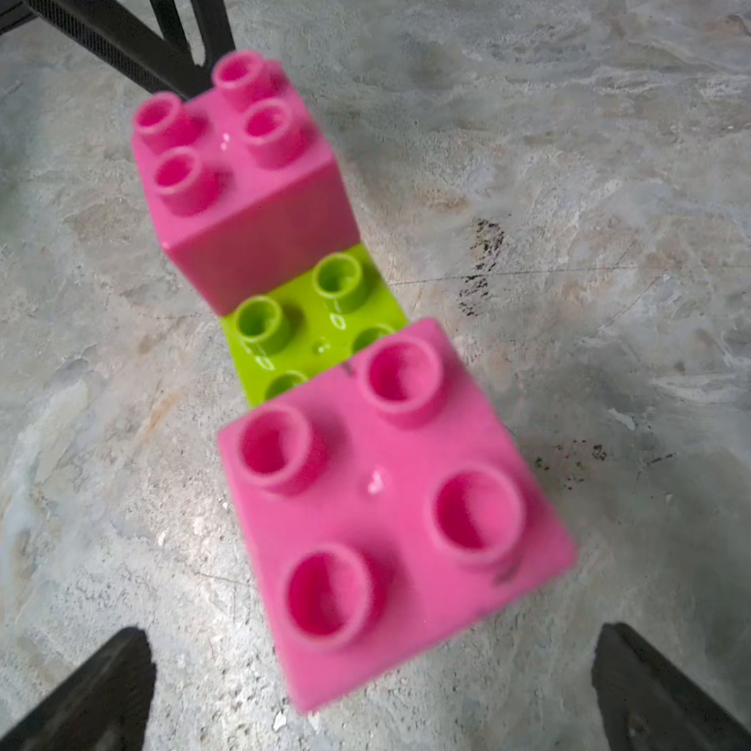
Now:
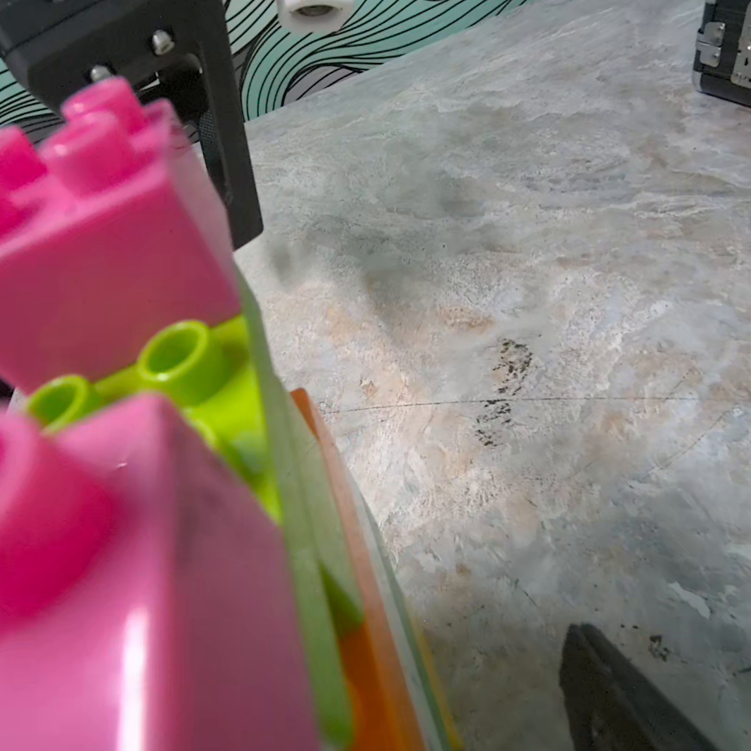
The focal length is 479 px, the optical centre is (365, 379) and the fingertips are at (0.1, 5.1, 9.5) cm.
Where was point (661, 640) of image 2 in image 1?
[601, 447]
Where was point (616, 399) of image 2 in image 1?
[573, 271]
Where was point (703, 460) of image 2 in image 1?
[638, 317]
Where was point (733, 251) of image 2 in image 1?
[675, 130]
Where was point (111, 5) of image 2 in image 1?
out of view
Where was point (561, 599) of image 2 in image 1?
[531, 427]
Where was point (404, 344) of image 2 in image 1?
[388, 226]
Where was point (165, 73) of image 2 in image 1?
out of view
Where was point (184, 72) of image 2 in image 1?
out of view
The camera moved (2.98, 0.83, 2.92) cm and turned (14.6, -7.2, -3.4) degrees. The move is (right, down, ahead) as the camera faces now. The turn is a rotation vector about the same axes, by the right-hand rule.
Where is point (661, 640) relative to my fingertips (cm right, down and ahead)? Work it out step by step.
Match in image 1: (601, 447)
Lens distortion: small
With the camera's turn undone = (601, 447) rotated by (-14.6, 7.2, 3.4) degrees = (696, 609)
Parallax in x = 696 - 661 = 35 px
Pixels from centre = 696 - 365 = 331 px
Depth = (focal length * move right - pixels from centre * move ahead) / parallax = (479 * 2.98 - 331 * 2.92) / 35 = (1427.42 - 966.52) / 35 = 460.9 / 35 = 13.2 cm
Right of the camera ~ 8.2 cm
Down from the camera ~ 6.7 cm
From the fingertips = (right, down, depth) - fingertips = (8.2, 6.7, 13.2) - (0.1, 5.1, 9.5) = (8.1, 1.6, 3.7) cm
Between the fingers? no
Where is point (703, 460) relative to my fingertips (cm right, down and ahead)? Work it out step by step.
Match in image 1: (638, 317)
Lens distortion: small
With the camera's turn undone = (638, 317) rotated by (-14.6, 7.2, 3.4) degrees = (726, 460)
Parallax in x = 726 - 703 = 23 px
Pixels from centre = 726 - 365 = 361 px
Depth = (focal length * move right - pixels from centre * move ahead) / parallax = (479 * 2.98 - 361 * 2.92) / 23 = (1427.42 - 1054.12) / 23 = 373.3 / 23 = 16.2 cm
Right of the camera ~ 11.5 cm
Down from the camera ~ 2.6 cm
From the fingertips = (right, down, depth) - fingertips = (11.5, 2.6, 16.2) - (0.1, 5.1, 9.5) = (11.4, -2.5, 6.7) cm
Between the fingers? no
